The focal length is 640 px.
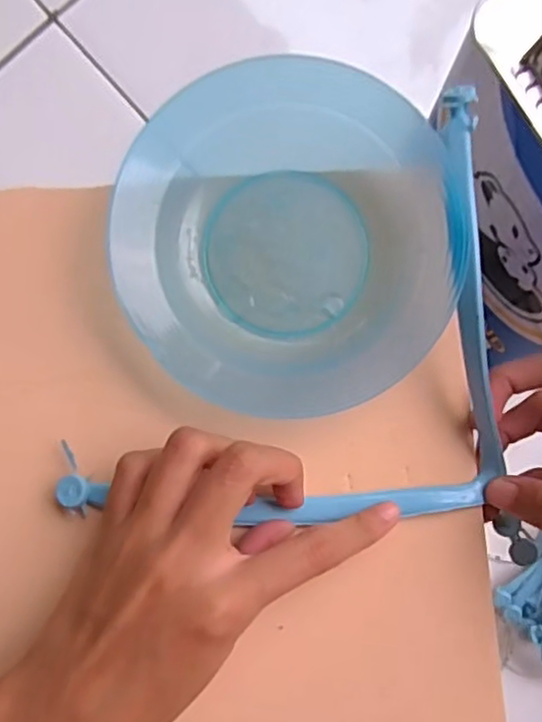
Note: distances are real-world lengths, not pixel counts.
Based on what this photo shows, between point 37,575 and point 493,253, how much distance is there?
0.291m

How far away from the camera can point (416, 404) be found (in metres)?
0.259

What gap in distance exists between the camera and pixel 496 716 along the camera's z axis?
24.0cm

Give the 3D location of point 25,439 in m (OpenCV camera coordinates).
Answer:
(-0.099, 0.033, 0.256)

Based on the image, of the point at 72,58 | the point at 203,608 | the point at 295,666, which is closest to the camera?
the point at 203,608

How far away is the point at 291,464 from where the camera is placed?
234 millimetres

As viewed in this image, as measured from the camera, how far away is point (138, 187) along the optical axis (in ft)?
0.821

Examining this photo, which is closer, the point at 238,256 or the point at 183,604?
the point at 183,604

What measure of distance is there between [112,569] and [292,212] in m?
0.155

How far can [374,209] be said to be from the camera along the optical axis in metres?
0.265

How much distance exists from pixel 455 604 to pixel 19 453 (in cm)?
18.8

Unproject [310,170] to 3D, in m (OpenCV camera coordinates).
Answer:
(0.016, -0.074, 0.267)

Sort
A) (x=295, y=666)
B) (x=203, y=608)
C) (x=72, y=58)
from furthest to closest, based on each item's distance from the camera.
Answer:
(x=72, y=58)
(x=295, y=666)
(x=203, y=608)

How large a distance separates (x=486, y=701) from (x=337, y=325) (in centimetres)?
16.3

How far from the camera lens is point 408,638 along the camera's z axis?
0.822ft

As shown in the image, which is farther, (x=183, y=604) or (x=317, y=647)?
(x=317, y=647)

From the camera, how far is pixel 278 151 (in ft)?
0.865

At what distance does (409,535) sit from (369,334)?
0.084 meters

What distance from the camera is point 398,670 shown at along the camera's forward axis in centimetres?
24.8

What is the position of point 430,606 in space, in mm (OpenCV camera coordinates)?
(66, 102, 252)

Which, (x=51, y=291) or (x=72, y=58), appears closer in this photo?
(x=51, y=291)

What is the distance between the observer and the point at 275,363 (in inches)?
9.79

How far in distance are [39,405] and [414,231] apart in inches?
6.49
